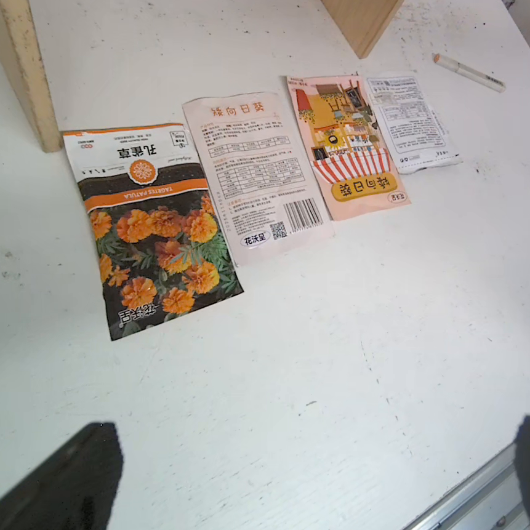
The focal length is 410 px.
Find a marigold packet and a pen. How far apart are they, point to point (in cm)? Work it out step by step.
Marigold packet: at (168, 273), depth ~ 35.6 cm
Pen: at (447, 62), depth ~ 63.0 cm
Offset in the image plane ~ 41.4 cm
Depth offset = 63.0 - 35.6 = 27.4 cm
Straight-line distance = sqrt(offset in the image plane**2 + depth offset**2) = sqrt(41.4**2 + 27.4**2) = 49.6 cm
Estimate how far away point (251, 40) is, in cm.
49.9
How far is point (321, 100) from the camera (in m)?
0.504
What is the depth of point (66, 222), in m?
0.343
